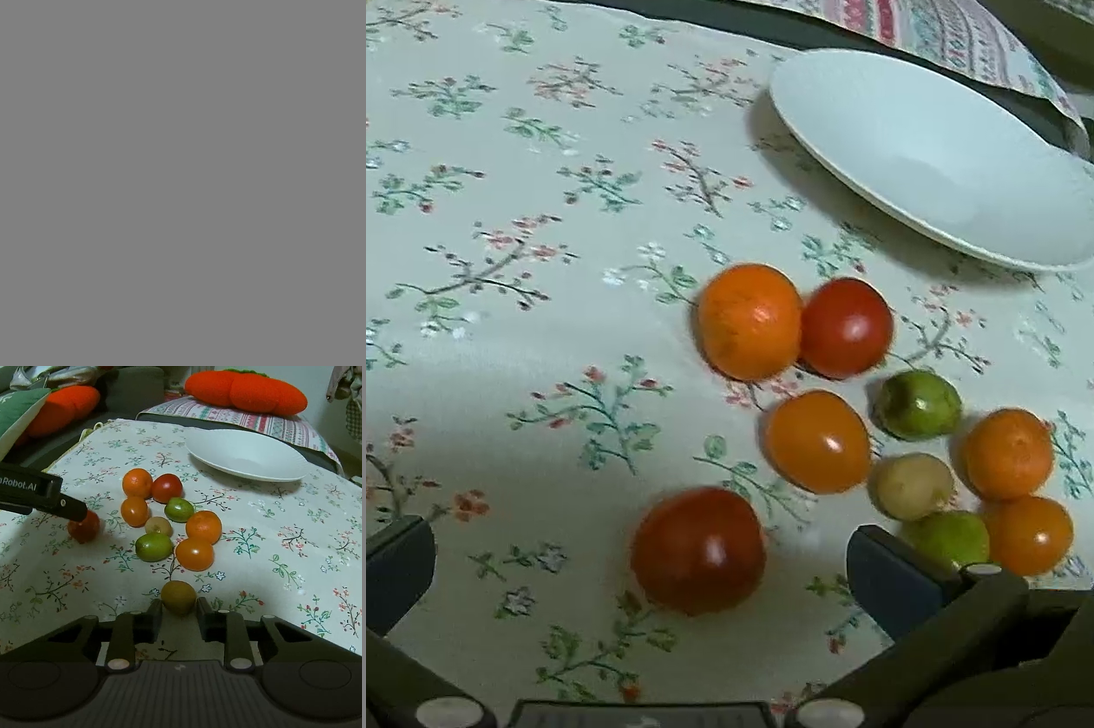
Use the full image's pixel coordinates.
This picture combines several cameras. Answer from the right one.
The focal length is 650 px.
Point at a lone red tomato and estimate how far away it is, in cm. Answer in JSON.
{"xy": [697, 550], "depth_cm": 17.1}
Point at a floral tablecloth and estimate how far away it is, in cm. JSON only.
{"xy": [488, 236], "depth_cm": 26.9}
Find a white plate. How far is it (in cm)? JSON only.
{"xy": [930, 167], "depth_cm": 36.9}
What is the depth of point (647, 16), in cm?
42.1
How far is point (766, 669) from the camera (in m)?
0.176
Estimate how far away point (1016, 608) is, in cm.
7.8
